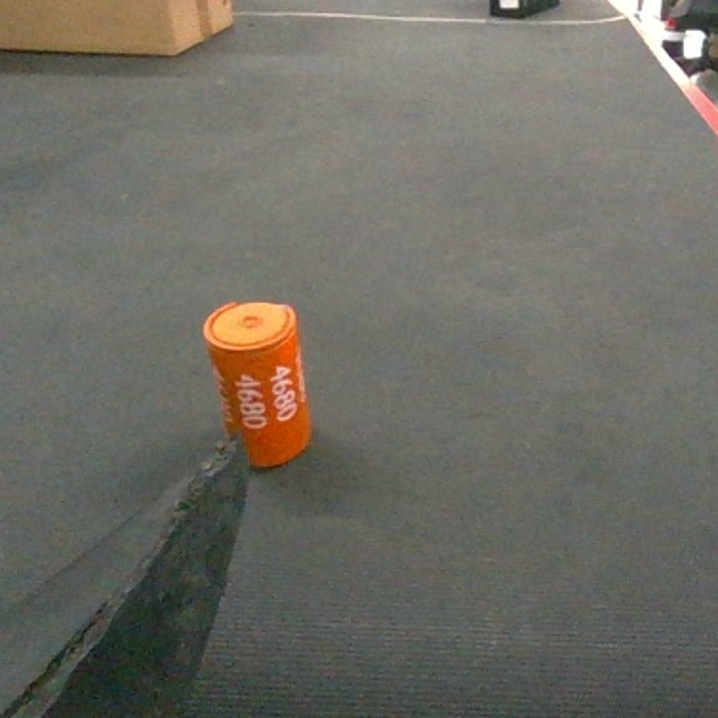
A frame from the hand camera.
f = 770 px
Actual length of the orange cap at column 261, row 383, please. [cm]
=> Along its longest axis, the orange cap at column 261, row 383 measures 8.8 cm.
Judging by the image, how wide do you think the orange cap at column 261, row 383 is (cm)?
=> To fit around the orange cap at column 261, row 383, the fingers should spread 4.1 cm.
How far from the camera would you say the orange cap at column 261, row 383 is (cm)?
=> From the viewpoint of this photo, the orange cap at column 261, row 383 is 37.6 cm away.
